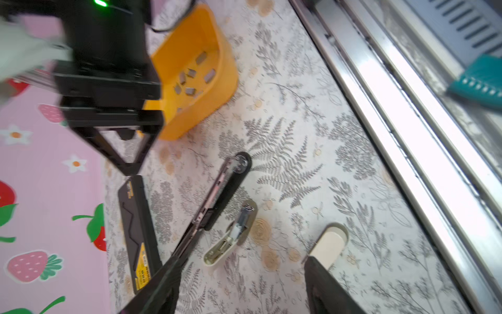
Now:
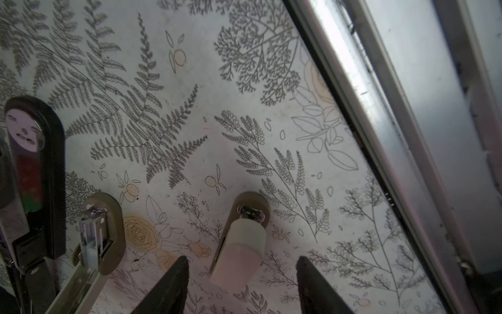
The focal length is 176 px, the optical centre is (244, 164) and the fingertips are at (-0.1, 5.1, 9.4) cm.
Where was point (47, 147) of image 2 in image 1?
[242, 173]
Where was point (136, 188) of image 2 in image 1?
[271, 203]
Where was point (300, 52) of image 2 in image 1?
[377, 161]
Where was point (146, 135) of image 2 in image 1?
[289, 178]
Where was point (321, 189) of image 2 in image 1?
[385, 234]
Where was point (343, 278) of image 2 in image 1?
out of view
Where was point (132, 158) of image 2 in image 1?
[276, 187]
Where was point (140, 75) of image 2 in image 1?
[297, 155]
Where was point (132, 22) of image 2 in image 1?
[302, 137]
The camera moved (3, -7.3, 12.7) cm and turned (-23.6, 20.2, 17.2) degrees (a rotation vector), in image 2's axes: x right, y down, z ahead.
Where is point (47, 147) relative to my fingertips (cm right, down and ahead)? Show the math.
In image 1: (242, 173)
Lens distortion: small
Corrected for the turn = (242, 173) rotated by (23.6, -20.2, -17.2) degrees = (166, 107)
Shift in x = 166 - 47 = 119 px
Pixels from centre = 166 - 244 = -78 px
Depth = (focal length * move right - pixels from centre * move ahead) / shift = (176 * 3 - (-78) * 12.7) / 119 = (528 - (-990.6)) / 119 = 1518.6 / 119 = 12.8 cm
Right of the camera = (x - centre x) * depth / focal length = (47 - 244) * 12.8 / 176 = -14.3 cm
Down from the camera = (y - centre y) * depth / focal length = (147 - 164) * 12.8 / 176 = -1.2 cm
Offset = (right, down, depth) - fingertips = (-14.3, -1.2, 12.8) - (-0.1, 5.1, 9.4) = (-14.2, -6.3, 3.4) cm
If I closed now, would that point be between the fingertips? no
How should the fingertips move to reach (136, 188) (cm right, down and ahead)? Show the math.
In image 1: (271, 203)
Lens distortion: small
Corrected for the turn = (271, 203) rotated by (23.6, -20.2, -17.2) degrees = (208, 130)
Shift in x = 208 - 136 = 72 px
Pixels from centre = 208 - 244 = -36 px
Depth = (focal length * move right - pixels from centre * move ahead) / shift = (176 * 3 - (-36) * 12.7) / 72 = (528 - (-457.2)) / 72 = 985.2 / 72 = 13.7 cm
Right of the camera: about -8.4 cm
Down from the camera: about 1.7 cm
Offset = (right, down, depth) - fingertips = (-8.4, 1.7, 13.7) - (-0.1, 5.1, 9.4) = (-8.3, -3.4, 4.3) cm
If I closed now, would that point be between the fingertips? no
